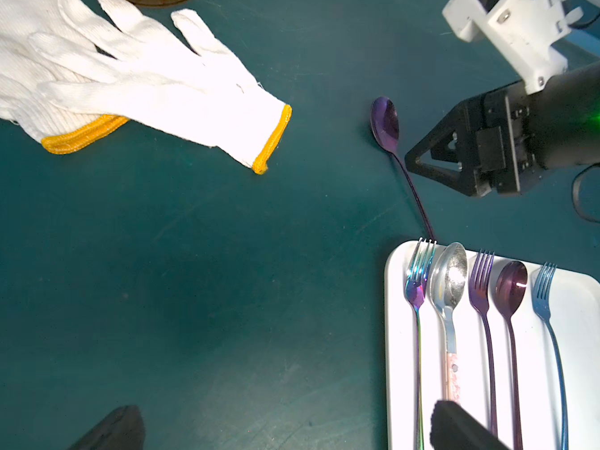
Comparing how far the point at (23, 442) and the point at (332, 405) are from the camera, the nearer is the point at (23, 442).
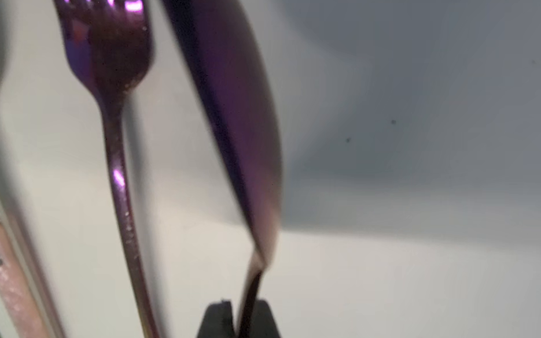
Comparing how far the point at (92, 48) and the point at (502, 328) are from the camera, the nearer is the point at (92, 48).
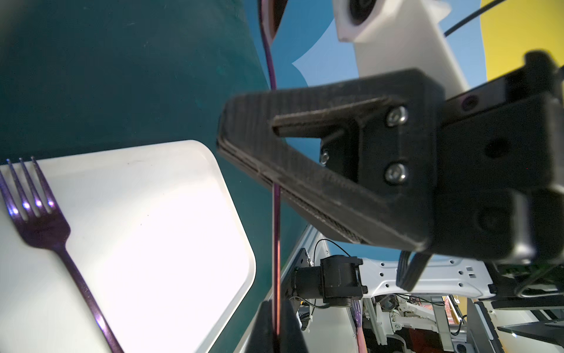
Comparing how far the point at (119, 118) and the point at (241, 324) are from the camera, the nearer is the point at (119, 118).
